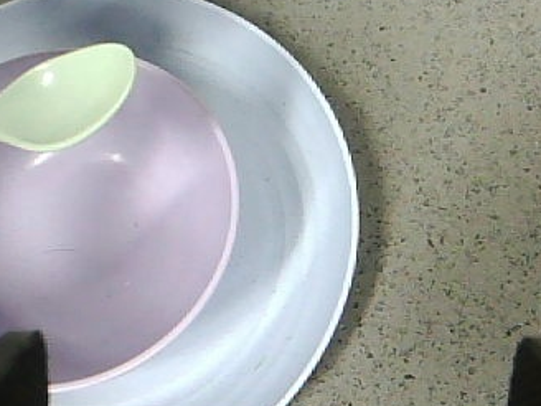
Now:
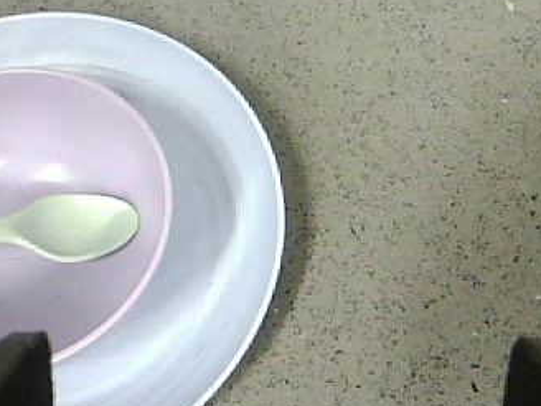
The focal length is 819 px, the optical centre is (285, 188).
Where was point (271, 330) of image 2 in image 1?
[336, 347]
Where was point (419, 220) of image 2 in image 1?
[505, 235]
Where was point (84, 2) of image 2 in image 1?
out of view
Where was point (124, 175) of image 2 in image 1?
[187, 169]
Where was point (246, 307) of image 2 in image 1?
[311, 323]
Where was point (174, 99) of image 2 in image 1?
[243, 86]
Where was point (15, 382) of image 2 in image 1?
on the gripper
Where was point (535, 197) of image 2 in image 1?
out of view
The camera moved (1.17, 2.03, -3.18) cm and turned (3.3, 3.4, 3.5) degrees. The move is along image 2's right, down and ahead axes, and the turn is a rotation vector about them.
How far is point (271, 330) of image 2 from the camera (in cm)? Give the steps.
In image 1: (336, 347)
Lens distortion: small
Corrected for the turn = (336, 347) rotated by (-3.3, -3.4, -3.5) degrees = (299, 394)
Parallax in y = 394 - 330 = 64 px
Pixels from centre = 394 - 188 = 206 px
Depth = (focal length · move down - pixels from centre · move ahead) / parallax = (819 · 2.03 - 206 · (-3.18)) / 64 = (1662.57 - (-655.08)) / 64 = 2317.65 / 64 = 36.2 cm
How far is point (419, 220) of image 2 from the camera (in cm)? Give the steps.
In image 1: (505, 235)
Lens distortion: small
Corrected for the turn = (505, 235) rotated by (-3.3, -3.4, -3.5) degrees = (458, 270)
Parallax in y = 270 - 220 = 50 px
Pixels from centre = 270 - 188 = 82 px
Depth = (focal length · move down - pixels from centre · move ahead) / parallax = (819 · 2.03 - 82 · (-3.18)) / 50 = (1662.57 - (-260.76)) / 50 = 1923.33 / 50 = 38.5 cm
